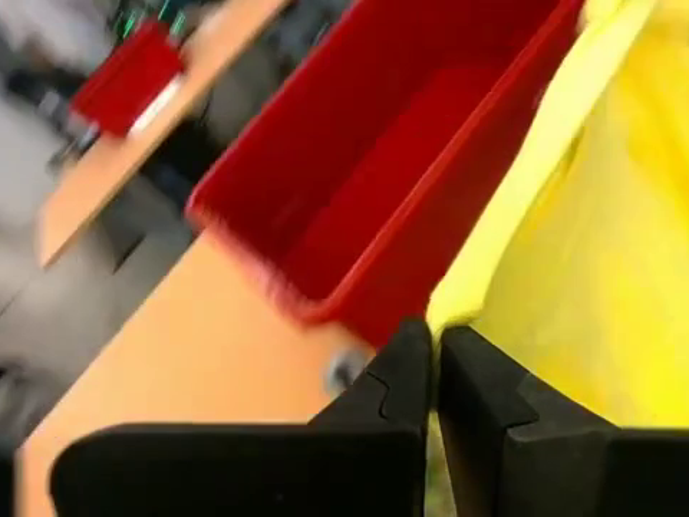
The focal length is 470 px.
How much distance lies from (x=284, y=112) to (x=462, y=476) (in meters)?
0.746

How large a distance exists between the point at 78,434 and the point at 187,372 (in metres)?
0.299

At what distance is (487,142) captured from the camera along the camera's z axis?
0.468 meters

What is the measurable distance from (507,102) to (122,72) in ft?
6.762

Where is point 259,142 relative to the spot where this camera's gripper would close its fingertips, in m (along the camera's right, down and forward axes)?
(-0.154, -0.205, 0.650)

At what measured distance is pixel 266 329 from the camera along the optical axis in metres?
0.822

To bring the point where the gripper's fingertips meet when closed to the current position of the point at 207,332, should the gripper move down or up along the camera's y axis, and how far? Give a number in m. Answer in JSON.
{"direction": "down", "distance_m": 0.123}

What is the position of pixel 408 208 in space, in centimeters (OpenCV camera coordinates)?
(6.2, -4.7, 44.2)

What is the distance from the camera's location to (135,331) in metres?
1.082

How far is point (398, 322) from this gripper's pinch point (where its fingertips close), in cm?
41.5

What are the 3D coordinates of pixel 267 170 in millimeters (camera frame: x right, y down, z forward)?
(-125, -145, 781)

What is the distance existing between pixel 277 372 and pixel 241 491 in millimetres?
735

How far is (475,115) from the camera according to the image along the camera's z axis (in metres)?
0.453

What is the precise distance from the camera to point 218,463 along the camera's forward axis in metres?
0.035

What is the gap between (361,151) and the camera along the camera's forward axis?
2.776 ft

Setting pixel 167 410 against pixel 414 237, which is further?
pixel 167 410

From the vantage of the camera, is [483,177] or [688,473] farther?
[483,177]

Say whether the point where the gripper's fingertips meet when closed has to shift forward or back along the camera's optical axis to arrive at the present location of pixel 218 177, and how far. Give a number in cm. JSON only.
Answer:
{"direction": "forward", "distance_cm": 63.6}

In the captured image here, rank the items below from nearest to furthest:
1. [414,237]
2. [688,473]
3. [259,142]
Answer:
[688,473] → [414,237] → [259,142]

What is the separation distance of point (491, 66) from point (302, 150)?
353 millimetres

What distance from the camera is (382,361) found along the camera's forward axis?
3.19 inches

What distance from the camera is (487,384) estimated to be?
0.070 m

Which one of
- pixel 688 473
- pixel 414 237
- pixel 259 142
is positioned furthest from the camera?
pixel 259 142

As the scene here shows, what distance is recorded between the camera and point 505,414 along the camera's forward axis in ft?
0.200

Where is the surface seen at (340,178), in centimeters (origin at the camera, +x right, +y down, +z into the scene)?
(-0.5, -14.4, 85.0)

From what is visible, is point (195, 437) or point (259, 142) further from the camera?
point (259, 142)

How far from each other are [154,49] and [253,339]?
69.99 inches
